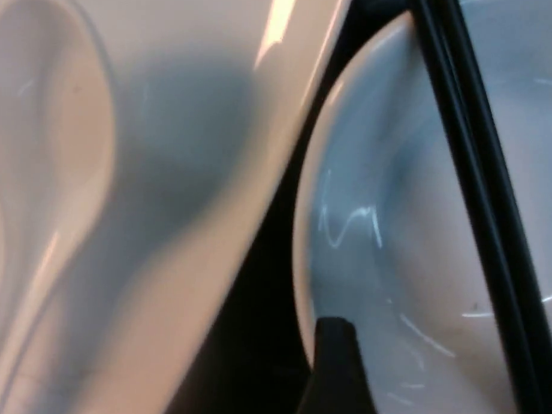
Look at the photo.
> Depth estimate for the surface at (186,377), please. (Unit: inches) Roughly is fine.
7 inches
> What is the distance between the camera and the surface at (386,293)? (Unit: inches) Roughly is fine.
7 inches
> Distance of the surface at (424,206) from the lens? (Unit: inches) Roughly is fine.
6 inches
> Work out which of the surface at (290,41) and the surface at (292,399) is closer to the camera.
the surface at (290,41)
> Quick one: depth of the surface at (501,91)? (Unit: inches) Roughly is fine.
6 inches
